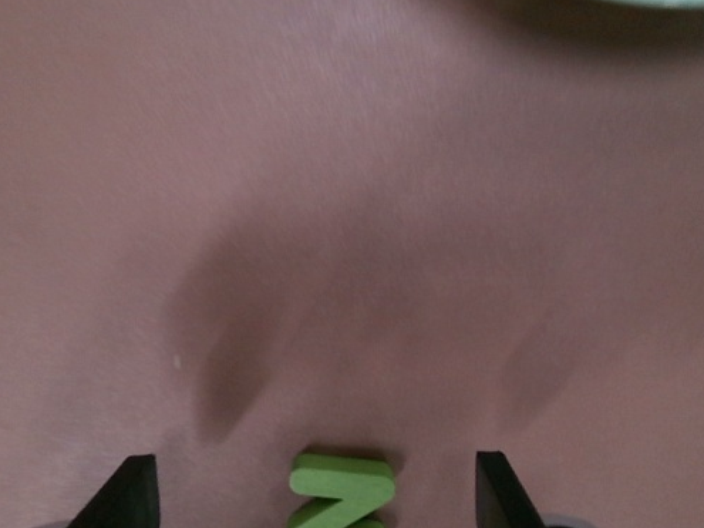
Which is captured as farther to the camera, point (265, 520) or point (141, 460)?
point (265, 520)

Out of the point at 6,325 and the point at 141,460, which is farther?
the point at 6,325

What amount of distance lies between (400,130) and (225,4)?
59 mm

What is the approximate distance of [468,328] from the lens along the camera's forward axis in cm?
16.4

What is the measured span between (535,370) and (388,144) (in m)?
0.081

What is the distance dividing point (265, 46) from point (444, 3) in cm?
5.0

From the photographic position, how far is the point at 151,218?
159mm

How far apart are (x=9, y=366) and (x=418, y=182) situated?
13.4 cm

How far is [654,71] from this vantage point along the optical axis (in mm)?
152

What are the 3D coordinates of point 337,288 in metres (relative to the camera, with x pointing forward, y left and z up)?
(0.162, 0.004, -0.007)

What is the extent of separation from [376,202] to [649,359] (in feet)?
0.315

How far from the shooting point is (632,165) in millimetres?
157

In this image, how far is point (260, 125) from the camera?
0.155 m

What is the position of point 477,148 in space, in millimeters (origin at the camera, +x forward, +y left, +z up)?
(156, -35, 33)

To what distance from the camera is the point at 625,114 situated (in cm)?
15.4

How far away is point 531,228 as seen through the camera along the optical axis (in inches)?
6.29

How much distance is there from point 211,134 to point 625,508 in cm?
17.2

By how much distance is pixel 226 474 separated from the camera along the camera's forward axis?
171mm

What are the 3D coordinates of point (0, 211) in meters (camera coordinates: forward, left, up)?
(0.158, 0.102, 0.015)

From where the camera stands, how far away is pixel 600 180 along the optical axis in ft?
0.516
